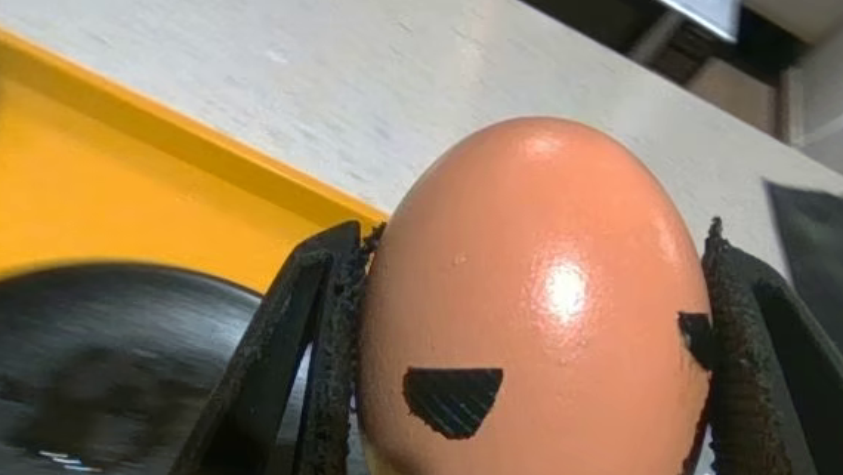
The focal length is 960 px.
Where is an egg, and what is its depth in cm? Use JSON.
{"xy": [531, 320], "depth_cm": 9.4}
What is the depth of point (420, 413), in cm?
9.9
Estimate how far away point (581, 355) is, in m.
0.094
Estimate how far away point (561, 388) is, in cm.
9.4
